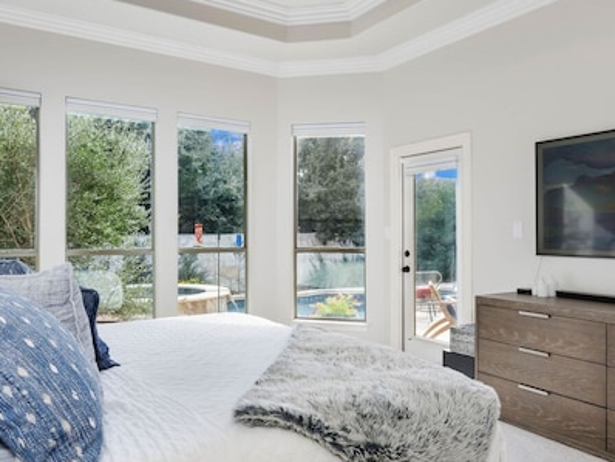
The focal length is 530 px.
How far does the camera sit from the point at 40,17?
12.9 ft

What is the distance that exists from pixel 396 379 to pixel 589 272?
2.21 metres

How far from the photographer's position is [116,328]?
2665 mm

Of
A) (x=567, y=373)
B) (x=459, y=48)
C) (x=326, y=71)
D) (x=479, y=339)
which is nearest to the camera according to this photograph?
(x=567, y=373)

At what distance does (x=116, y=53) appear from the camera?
4303 millimetres

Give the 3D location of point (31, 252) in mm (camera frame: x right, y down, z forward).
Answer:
(-2033, 160, 3938)

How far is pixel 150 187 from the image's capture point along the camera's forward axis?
448 centimetres

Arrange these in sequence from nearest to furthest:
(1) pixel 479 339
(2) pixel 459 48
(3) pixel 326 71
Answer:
(1) pixel 479 339 → (2) pixel 459 48 → (3) pixel 326 71

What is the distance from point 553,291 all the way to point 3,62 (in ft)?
13.3

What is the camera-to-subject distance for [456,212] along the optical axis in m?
4.20

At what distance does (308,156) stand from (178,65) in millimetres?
1420

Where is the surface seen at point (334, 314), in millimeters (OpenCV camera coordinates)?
(257, 790, 5056)

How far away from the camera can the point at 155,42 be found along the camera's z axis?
14.5 feet

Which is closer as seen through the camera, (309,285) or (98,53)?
(98,53)

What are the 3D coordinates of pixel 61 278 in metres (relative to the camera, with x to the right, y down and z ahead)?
(-0.84, 0.16, 1.82)

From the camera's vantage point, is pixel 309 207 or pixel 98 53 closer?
pixel 98 53

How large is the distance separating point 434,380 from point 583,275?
2.14 metres

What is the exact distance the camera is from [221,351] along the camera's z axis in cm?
213

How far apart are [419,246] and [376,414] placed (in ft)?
11.0

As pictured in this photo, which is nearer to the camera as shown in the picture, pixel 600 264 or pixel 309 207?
pixel 600 264

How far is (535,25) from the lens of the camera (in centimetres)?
358

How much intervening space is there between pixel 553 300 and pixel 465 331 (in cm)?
68

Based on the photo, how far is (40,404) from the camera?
1094 millimetres
